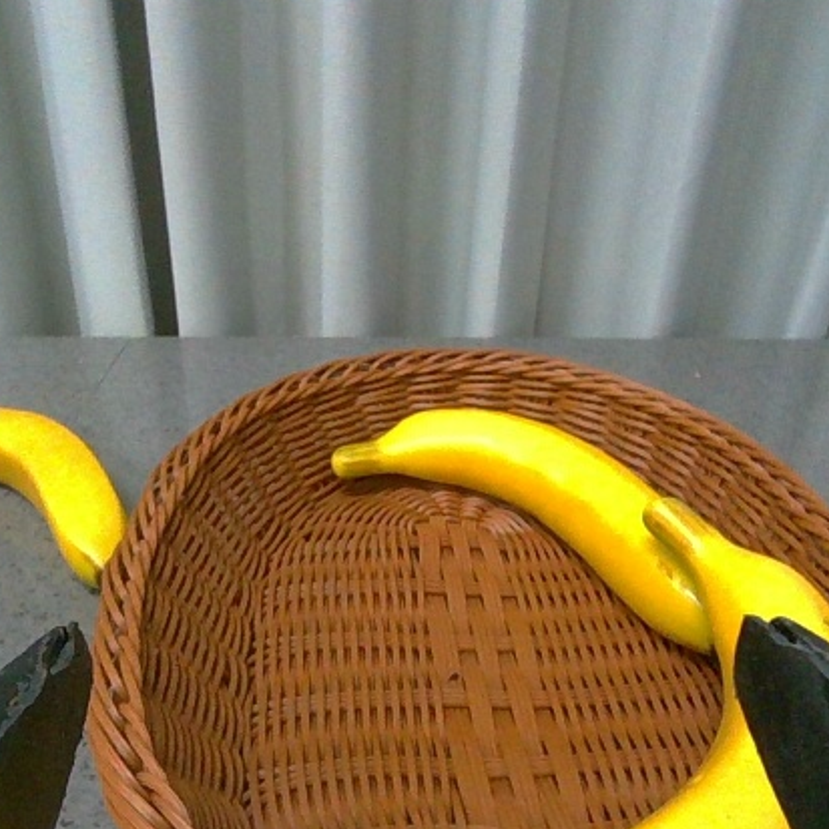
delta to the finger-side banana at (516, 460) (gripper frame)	3.1 inches to the right, 4.5 inches down, 9.6 inches forward
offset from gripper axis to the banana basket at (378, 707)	0.4 inches to the right, 5.9 inches down
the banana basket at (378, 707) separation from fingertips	7.7 inches
